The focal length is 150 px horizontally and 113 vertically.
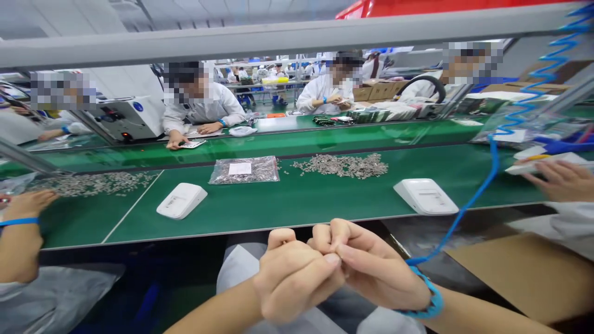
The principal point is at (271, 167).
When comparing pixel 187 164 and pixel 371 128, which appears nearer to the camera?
pixel 371 128

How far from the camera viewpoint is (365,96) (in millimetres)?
2733

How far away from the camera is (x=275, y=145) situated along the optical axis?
55.06 inches

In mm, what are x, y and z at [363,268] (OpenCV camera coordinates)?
(83, 120, 131)

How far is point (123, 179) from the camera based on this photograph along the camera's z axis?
1.928ft

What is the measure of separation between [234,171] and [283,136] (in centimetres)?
88.7

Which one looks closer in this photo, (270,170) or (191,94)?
(270,170)

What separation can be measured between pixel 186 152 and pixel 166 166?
1.329 feet

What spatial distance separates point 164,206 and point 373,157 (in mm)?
750

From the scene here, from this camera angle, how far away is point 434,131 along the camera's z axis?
3.545 feet

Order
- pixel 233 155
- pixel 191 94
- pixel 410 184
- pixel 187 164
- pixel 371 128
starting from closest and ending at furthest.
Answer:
1. pixel 410 184
2. pixel 191 94
3. pixel 371 128
4. pixel 187 164
5. pixel 233 155

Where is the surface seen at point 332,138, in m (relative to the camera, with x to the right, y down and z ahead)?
(0.562, -0.356, 1.349)

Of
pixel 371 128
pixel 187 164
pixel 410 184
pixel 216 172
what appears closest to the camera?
pixel 410 184

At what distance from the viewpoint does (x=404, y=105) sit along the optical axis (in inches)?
37.98

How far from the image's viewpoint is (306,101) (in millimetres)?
1158

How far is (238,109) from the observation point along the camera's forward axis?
3.453 ft

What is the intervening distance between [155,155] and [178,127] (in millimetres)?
282

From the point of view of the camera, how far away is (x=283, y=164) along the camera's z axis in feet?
1.98

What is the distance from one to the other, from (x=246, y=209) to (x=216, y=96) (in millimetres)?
939

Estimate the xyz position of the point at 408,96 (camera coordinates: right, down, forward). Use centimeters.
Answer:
(109.1, -75.8, 116.4)

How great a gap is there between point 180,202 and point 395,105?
140.9 centimetres

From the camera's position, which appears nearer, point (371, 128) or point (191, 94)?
point (191, 94)

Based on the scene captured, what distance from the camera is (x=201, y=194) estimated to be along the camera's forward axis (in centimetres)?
46.4
